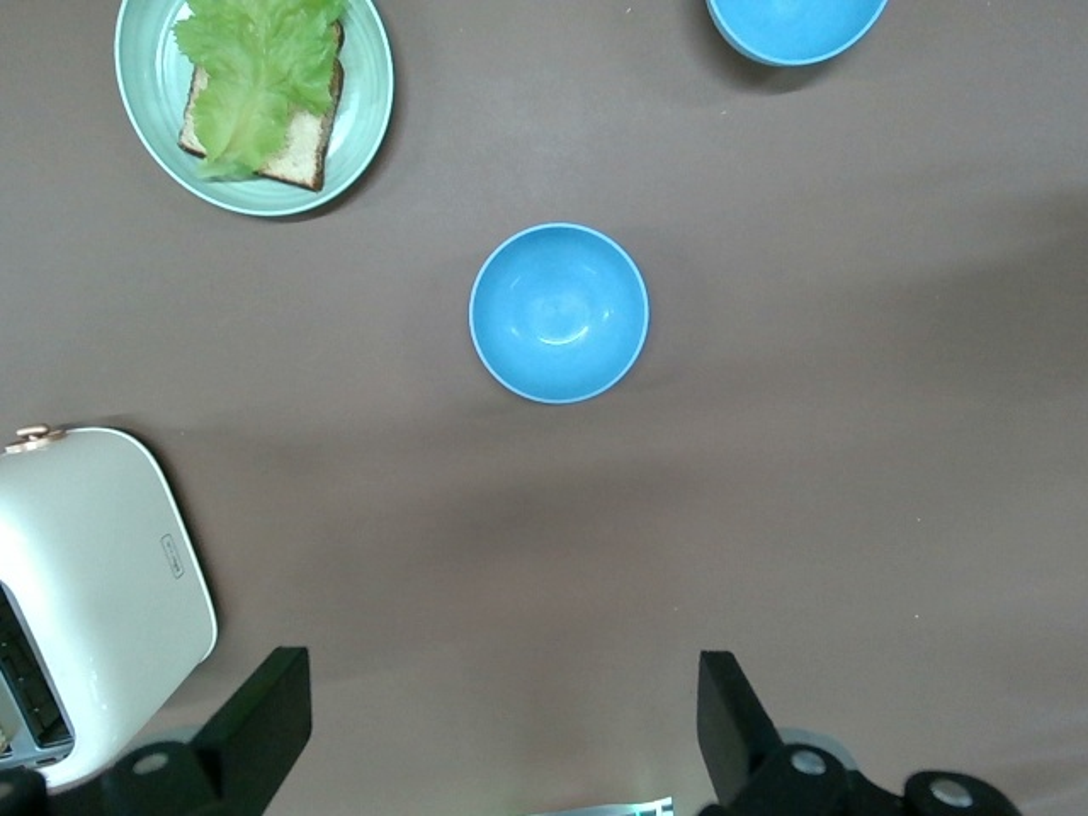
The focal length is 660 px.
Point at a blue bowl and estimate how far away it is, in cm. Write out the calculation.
Pixel: (556, 305)
Endpoints: (495, 250), (622, 376)
Size in the image = sqrt((622 - 495)^2 + (376 - 250)^2) = 179 px
Real size: about 13.5 cm
Distance from the camera = focal length * real size / size in the image = 660 * 13.5 / 179 = 49.8 cm
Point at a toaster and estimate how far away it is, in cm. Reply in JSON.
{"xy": [107, 612], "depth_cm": 47.2}
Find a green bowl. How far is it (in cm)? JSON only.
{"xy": [153, 68], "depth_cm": 49.0}
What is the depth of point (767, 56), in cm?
47.0
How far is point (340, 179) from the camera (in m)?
0.505
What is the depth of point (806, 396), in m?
0.570
